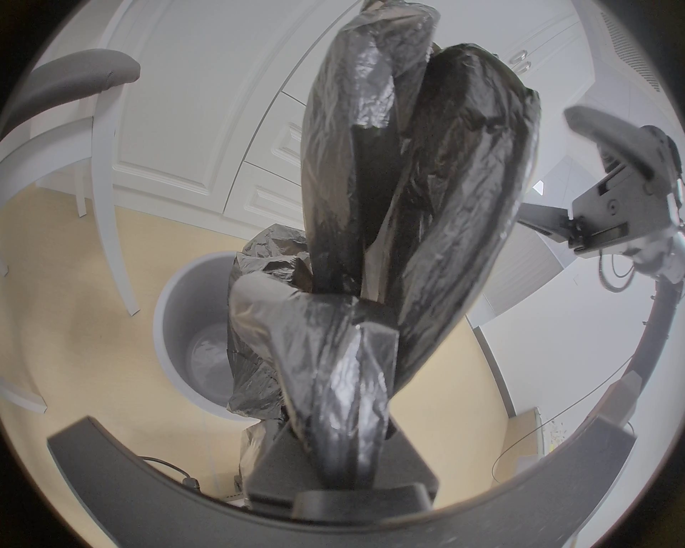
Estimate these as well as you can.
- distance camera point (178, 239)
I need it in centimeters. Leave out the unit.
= 41.8
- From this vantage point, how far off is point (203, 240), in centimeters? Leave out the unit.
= 47.7
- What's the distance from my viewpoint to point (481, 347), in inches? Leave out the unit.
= 64.2
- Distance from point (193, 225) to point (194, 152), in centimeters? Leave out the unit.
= 23.8
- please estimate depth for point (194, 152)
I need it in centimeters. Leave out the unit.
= 31.2
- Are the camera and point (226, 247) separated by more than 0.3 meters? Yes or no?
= yes
